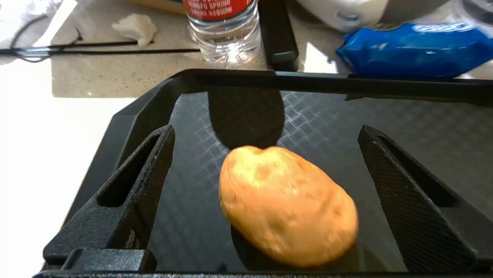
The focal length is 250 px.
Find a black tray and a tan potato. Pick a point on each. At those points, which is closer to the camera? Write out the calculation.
Black tray: at (252, 109), depth ≈ 24.1 cm
Tan potato: at (290, 209), depth ≈ 13.5 cm
Depths: 13.5 < 24.1
Answer: tan potato
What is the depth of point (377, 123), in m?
0.22
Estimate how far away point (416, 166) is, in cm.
9.1
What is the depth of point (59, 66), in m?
0.31
